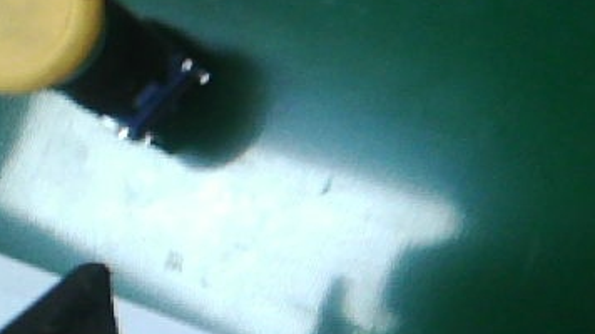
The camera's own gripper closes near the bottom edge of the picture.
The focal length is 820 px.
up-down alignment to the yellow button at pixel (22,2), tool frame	up 27 millimetres
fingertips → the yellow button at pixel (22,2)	109 millimetres
